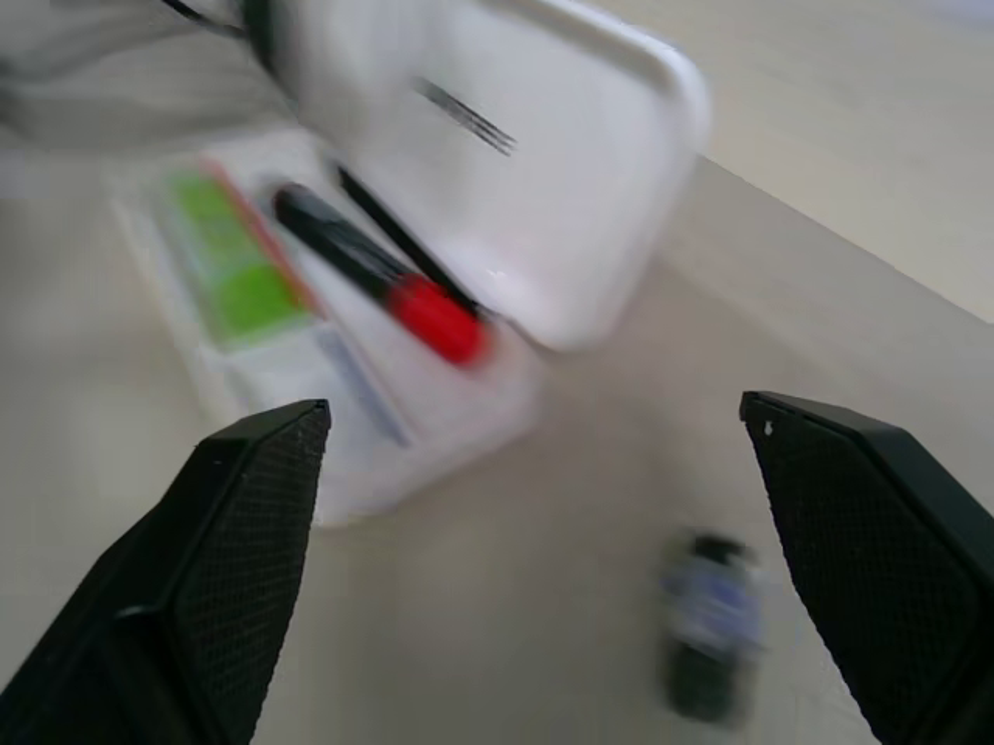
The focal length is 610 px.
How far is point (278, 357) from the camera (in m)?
0.20
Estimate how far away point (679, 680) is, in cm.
13.3
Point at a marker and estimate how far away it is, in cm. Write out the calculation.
Location: (406, 294)
Endpoints: (363, 291), (391, 256)
Span in the image = √((391 - 363)² + (291 - 256)²) = 45 px
Actual span ≈ 1.6 cm
Distance = focal length · actual span / span in the image = 610 · 1.6 / 45 = 21.7 cm
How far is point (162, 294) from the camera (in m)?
0.22
